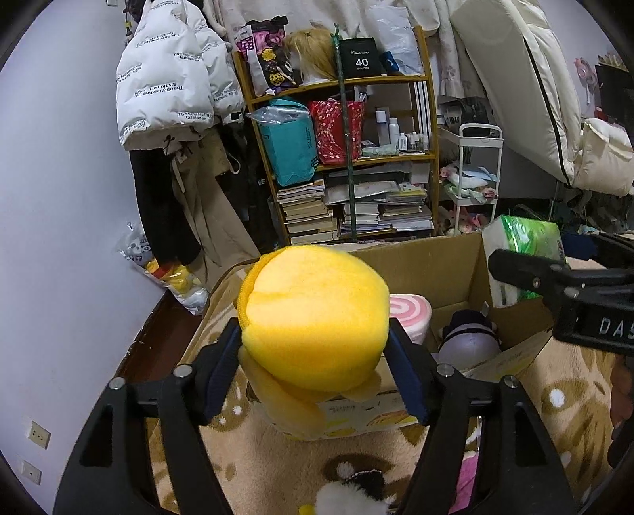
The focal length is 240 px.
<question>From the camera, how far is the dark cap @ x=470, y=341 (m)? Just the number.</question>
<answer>0.182</answer>
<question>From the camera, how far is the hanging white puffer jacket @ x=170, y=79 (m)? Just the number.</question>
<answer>0.428</answer>
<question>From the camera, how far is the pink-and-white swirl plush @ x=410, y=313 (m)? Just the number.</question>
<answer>0.229</answer>
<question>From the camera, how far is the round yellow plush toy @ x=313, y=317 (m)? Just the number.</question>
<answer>0.096</answer>
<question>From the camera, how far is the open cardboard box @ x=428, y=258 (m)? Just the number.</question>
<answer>0.242</answer>
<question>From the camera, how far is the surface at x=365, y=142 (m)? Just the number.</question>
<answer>0.983</answer>
